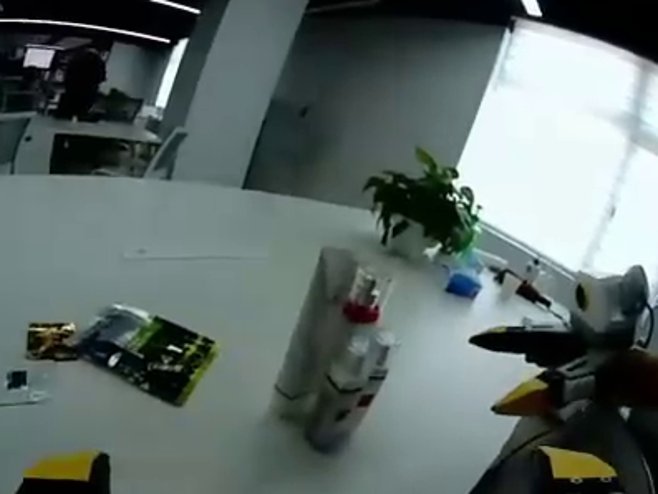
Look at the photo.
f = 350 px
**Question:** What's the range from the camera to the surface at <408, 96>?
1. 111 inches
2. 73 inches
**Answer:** 1

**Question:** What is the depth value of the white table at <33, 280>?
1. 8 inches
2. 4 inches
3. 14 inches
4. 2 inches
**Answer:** 3

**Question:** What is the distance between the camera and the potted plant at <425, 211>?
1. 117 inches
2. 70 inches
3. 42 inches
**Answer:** 3

